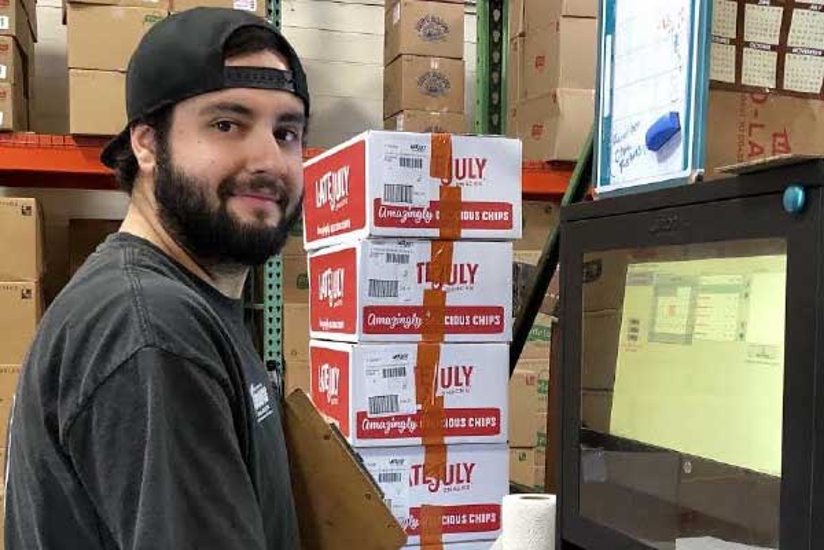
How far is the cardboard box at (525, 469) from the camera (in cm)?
319.3
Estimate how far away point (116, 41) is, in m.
2.941
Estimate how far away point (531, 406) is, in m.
3.145
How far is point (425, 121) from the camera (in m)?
3.551
